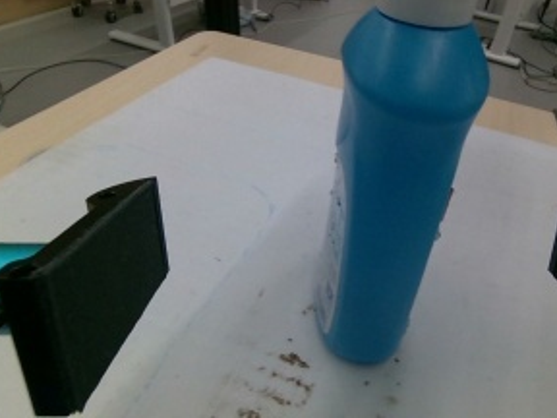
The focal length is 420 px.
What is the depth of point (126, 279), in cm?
8.1
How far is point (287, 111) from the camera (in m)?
0.44
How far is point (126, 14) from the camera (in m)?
2.52
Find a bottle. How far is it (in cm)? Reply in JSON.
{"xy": [416, 70], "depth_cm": 13.2}
